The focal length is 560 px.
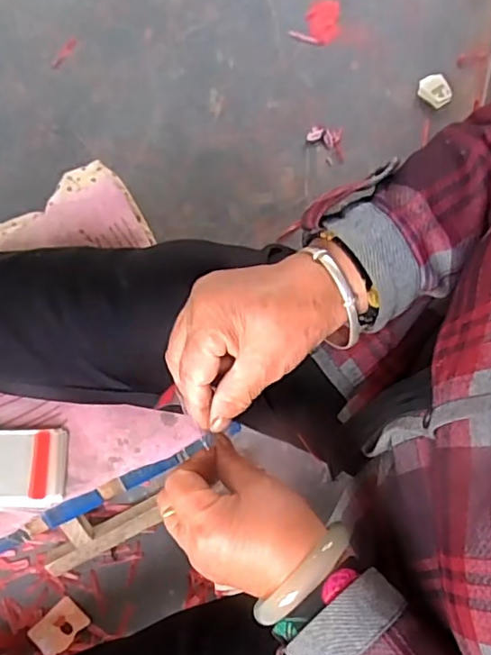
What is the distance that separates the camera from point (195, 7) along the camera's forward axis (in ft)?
3.537

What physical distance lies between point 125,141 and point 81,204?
0.402m

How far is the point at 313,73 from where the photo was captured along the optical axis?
100.5cm

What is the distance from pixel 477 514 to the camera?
235 millimetres

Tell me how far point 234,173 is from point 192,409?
661 mm

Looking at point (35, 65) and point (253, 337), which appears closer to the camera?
point (253, 337)

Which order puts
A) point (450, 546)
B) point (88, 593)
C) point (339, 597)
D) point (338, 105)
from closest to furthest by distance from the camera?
point (450, 546) < point (339, 597) < point (88, 593) < point (338, 105)

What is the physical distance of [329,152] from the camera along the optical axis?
3.112ft

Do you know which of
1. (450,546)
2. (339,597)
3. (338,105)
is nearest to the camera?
(450,546)

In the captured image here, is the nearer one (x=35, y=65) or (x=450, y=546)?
(x=450, y=546)

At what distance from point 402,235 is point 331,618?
21.6 cm

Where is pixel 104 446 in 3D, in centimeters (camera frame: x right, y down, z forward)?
(-12.7, 11.3, 50.2)

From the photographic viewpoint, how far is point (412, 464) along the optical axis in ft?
1.042

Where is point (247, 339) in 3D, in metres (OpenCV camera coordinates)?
(0.002, 0.011, 0.317)

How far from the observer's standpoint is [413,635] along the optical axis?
27.5 cm

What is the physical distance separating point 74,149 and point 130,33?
22.8 cm

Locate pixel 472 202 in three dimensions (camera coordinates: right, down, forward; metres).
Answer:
(0.133, -0.067, 0.343)

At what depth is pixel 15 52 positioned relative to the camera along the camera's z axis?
3.463 feet

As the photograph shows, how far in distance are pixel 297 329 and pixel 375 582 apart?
0.485 feet

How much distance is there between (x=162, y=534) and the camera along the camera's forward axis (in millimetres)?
718

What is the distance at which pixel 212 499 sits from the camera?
11.87 inches

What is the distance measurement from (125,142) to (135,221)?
41.8 centimetres
